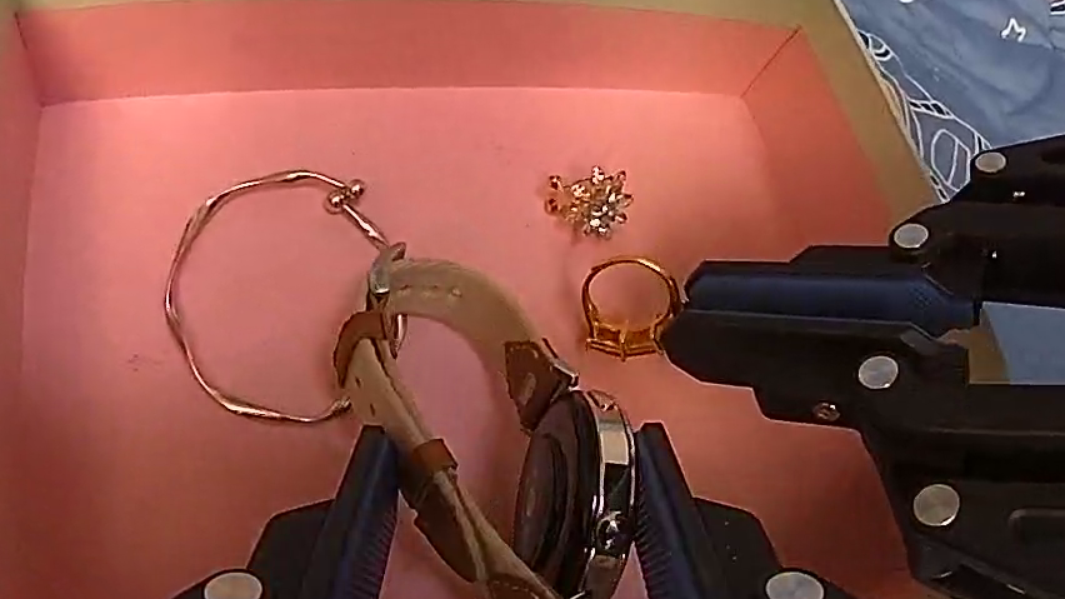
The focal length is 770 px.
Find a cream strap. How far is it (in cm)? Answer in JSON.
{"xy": [423, 288], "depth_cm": 15.4}
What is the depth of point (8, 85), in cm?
12.5
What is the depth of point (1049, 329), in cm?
22.1
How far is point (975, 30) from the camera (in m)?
0.295
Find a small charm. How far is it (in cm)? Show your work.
Position in the image: (596, 203)
Opposite edges: (547, 197), (629, 205)
Size in the image = √((629 − 547)² + (205 − 197)²) = 82 px
Physical size ≈ 2.0 cm
Depth = focal length × physical size ÷ size in the image = 770 × 2.0 ÷ 82 = 18.8 cm
